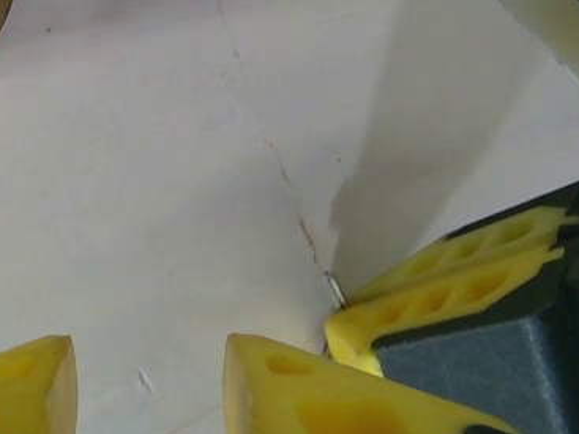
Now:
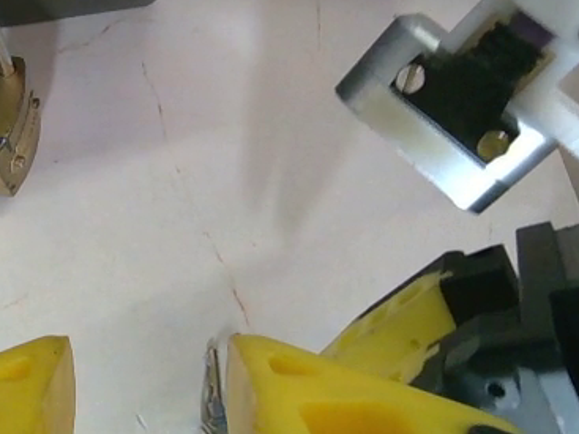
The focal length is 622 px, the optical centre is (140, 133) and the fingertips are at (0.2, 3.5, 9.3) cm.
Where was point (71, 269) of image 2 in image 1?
[59, 178]
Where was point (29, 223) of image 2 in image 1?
out of view
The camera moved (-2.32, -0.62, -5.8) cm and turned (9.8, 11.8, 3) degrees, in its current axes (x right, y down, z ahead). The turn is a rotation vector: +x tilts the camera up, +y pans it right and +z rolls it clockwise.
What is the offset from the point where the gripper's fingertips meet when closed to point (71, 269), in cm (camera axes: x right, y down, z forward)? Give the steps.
Same point in image 1: (59, 178)
Lens distortion: small
Without the rotation = (59, 178) rotated by (-9.8, -11.8, -3) degrees = (-76, 301)
Disparity in x = -76 − 71 = -147 px
Pixels from centre = -76 − 140 = -216 px
Depth = (focal length × move right − pixels from centre × move ahead) / disparity = (622 × (-2.32) − (-216) × (-5.8)) / (-147) = (-1443.04 − 1252.8) / (-147) = -2695.84 / (-147) = 18.3 cm
Right of the camera = (x − centre x) × depth / focal length = (71 − 140) × 18.3 / 622 = -2.0 cm
Down from the camera = (y − centre y) × depth / focal length = (269 − 133) × 18.3 / 622 = 4.0 cm
From the fingertips = (right, down, depth) − fingertips = (-2.0, 4.0, 18.3) − (0.2, 3.5, 9.3) = (-2.2, 0.5, 9.0) cm
Between the fingers? no
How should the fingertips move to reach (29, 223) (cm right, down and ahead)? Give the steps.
Same point in image 1: out of view, so can't triangulate
Depth by eye ≈ 17.9 cm
Right of the camera = (x − centre x) × depth / focal length = (29 − 140) × 17.9 / 622 = -3.2 cm
Down from the camera = (y − centre y) × depth / focal length = (223 − 133) × 17.9 / 622 = 2.6 cm
From the fingertips = (right, down, depth) − fingertips = (-3.2, 2.6, 17.9) − (0.2, 3.5, 9.3) = (-3.4, -0.9, 8.6) cm
Between the fingers? no
